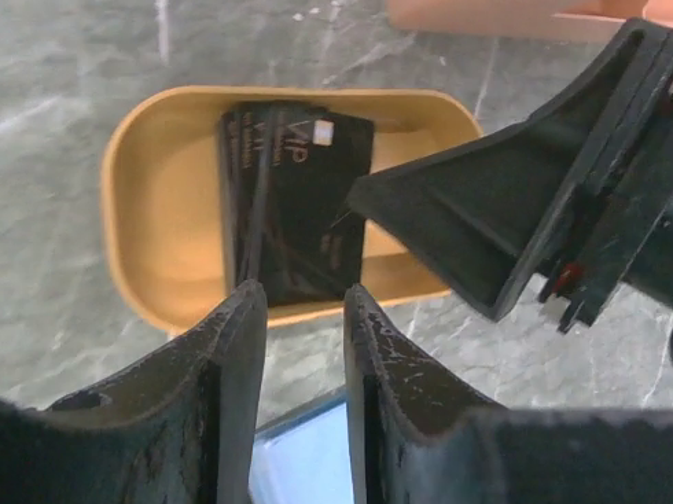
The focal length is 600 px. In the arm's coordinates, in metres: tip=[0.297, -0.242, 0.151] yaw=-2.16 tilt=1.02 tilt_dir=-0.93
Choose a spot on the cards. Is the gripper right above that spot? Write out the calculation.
Cards: pixel (294, 203)
Spot straight below the gripper: (169, 272)
Offset right in the image ≈ 0.050 m
Offset up in the image ≈ 0.032 m
Image right, in the arm's axes = (cos(yaw), sin(yaw)) = (cos(-2.16), sin(-2.16)) = (-0.556, -0.831)
Image up, in the arm's axes = (-sin(yaw), cos(yaw)) = (0.831, -0.556)
Move = offset right × image right + offset up × image up = 0.050 × (-0.556, -0.831) + 0.032 × (0.831, -0.556) = (-0.001, -0.059) m
New position = tip + move = (0.297, -0.242) + (-0.001, -0.059) = (0.296, -0.301) m
Length of the move = √((-0.001)² + (-0.059)²) = 0.059 m
Lined up (within 0.02 m)? 0.059 ≥ 0.02, so no
